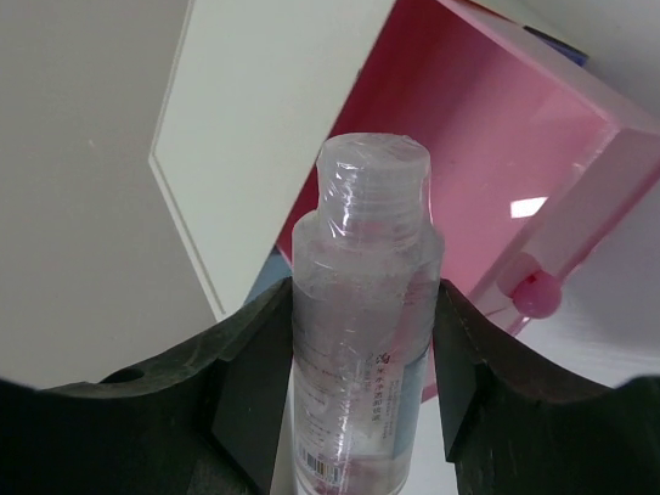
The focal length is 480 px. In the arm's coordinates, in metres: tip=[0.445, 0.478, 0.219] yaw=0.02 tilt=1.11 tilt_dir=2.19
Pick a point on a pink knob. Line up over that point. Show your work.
Pink knob: at (535, 296)
Going straight down, the gripper lands at: (624, 254)
Error right in the image ≈ 0.016 m, after correcting for the viewing angle (in raw pixels, the point is left of the landing spot)
Error up in the image ≈ -0.008 m
Image right, in the arm's axes = (cos(yaw), sin(yaw)) = (cos(0.02), sin(0.02)) = (1.000, 0.020)
Image up, in the arm's axes = (-sin(yaw), cos(yaw)) = (-0.020, 1.000)
Move = error right × image right + error up × image up = 0.016 × (1.000, 0.020) + (-0.008) × (-0.020, 1.000) = (0.016, -0.008) m
New position = tip + move = (0.445, 0.478) + (0.016, -0.008) = (0.461, 0.470) m
Length of the move = √(0.016² + (-0.008)²) = 0.018 m
Already lined up (within 0.02 m)? 0.018 < 0.02, so yes
